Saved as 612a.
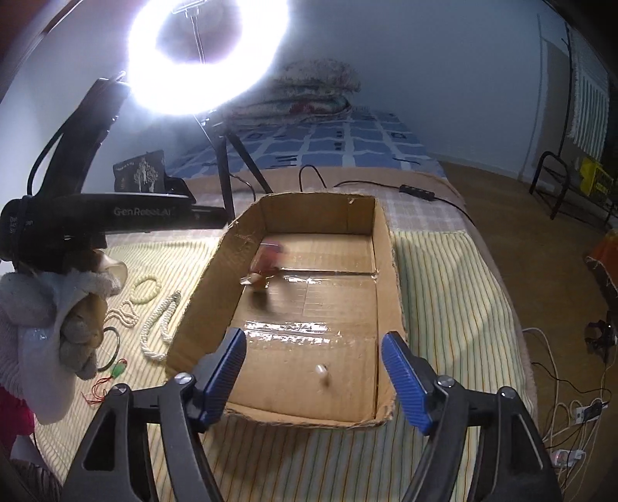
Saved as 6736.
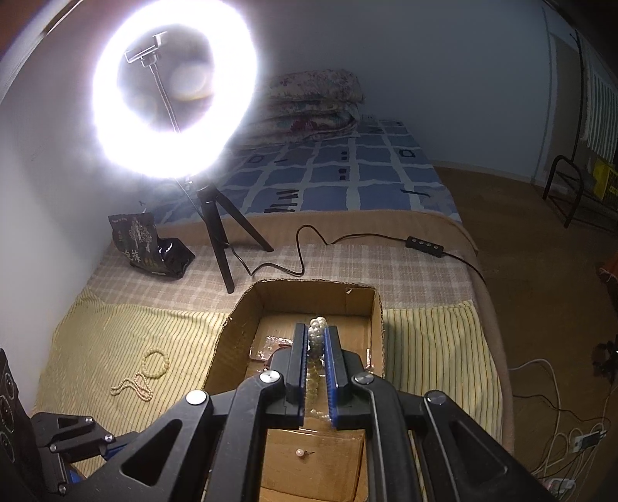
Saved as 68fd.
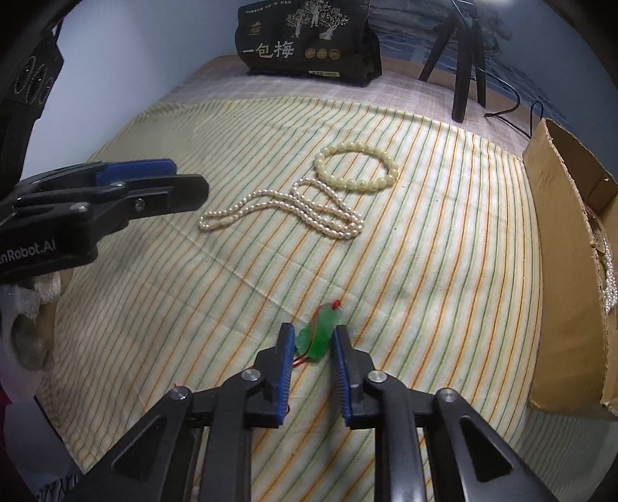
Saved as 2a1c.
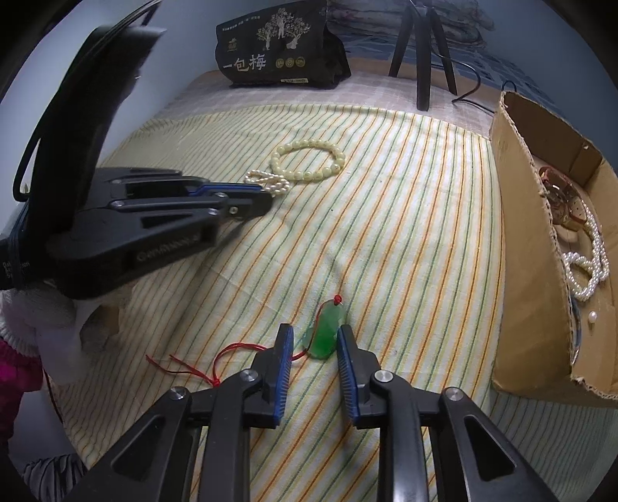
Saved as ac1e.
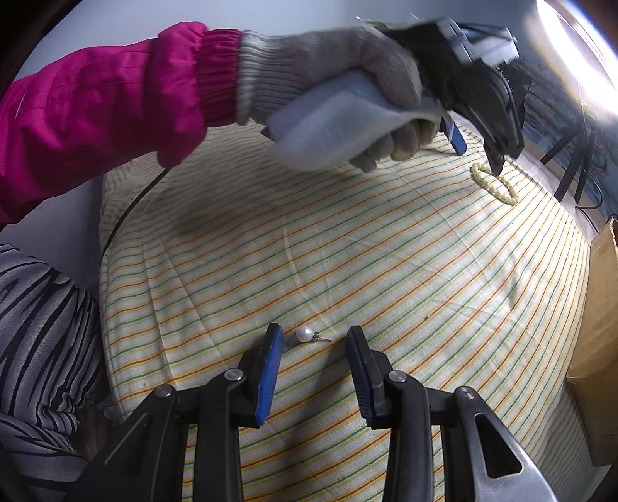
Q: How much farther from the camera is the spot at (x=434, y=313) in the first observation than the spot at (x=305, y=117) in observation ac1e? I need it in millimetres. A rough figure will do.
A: 125 mm
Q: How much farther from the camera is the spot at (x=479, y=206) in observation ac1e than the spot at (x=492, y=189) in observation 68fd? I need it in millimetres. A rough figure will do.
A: 24 mm
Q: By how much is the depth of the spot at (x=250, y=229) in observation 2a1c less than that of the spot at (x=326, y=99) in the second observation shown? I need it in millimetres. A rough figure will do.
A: 616 mm
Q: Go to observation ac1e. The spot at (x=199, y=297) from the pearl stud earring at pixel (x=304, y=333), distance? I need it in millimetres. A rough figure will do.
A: 70 mm
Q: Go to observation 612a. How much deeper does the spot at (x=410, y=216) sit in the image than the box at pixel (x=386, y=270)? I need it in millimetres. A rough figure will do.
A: 135 mm
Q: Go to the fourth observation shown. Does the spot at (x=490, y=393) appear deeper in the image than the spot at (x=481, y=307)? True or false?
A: false
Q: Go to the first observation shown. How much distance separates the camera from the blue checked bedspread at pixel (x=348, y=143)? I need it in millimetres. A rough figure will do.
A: 705 mm
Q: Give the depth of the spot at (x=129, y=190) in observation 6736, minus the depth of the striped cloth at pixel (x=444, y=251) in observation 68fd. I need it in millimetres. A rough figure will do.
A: 503 mm
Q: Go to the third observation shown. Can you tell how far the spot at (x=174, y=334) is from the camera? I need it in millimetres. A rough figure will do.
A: 129 mm
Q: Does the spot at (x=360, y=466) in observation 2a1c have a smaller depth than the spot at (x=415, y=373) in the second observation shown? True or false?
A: true
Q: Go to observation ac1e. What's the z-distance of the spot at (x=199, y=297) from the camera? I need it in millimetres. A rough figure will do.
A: 136 mm
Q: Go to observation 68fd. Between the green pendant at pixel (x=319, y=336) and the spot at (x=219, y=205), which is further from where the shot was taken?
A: the spot at (x=219, y=205)
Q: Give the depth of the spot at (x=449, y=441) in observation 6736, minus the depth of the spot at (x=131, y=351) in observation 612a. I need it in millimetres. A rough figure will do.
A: -178 mm
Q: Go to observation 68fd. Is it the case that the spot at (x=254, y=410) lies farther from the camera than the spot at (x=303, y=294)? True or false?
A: false
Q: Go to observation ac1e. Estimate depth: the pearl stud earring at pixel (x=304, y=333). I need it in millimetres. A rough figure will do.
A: 119 mm
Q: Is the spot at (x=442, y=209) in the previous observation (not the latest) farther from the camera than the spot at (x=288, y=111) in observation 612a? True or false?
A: false
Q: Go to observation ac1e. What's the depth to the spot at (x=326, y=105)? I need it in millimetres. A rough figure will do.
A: 103 mm
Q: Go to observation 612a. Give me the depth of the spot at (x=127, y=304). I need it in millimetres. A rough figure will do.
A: 278 mm
